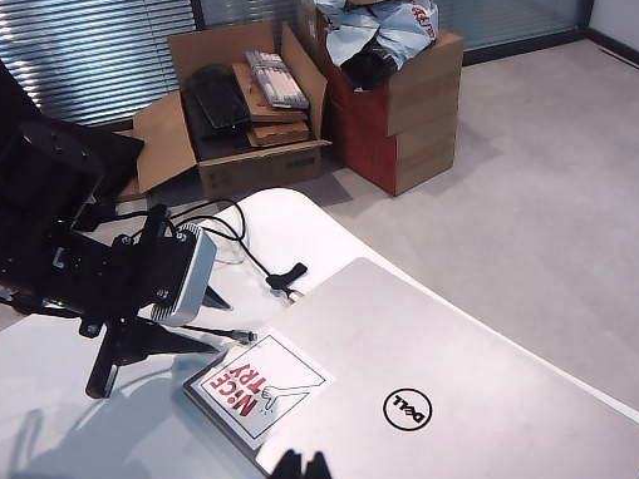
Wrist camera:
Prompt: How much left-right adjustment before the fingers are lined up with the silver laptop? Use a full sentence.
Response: The off-center distance of the silver laptop from the gripper centerline is 83 millimetres to the right.

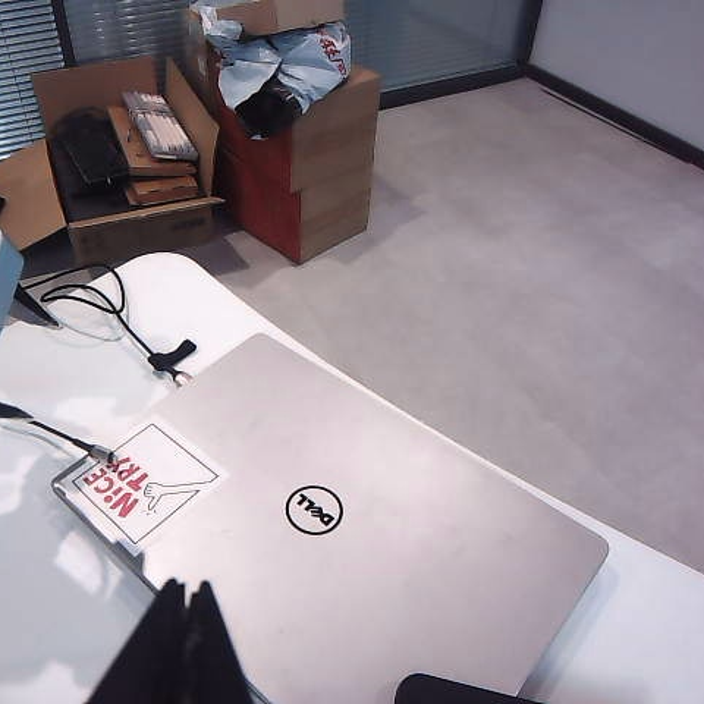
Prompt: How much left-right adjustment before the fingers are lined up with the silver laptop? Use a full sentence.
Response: The off-center distance of the silver laptop from the gripper centerline is 79 millimetres to the right.

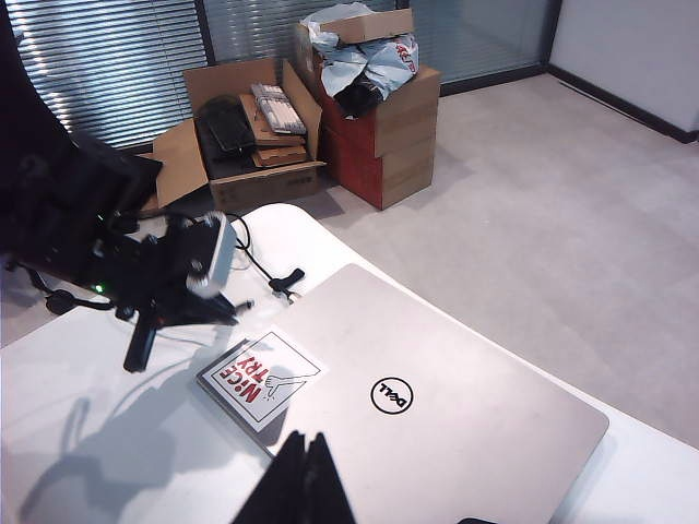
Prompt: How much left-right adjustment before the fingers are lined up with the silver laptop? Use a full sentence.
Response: The off-center distance of the silver laptop from the gripper centerline is 83 millimetres to the right.

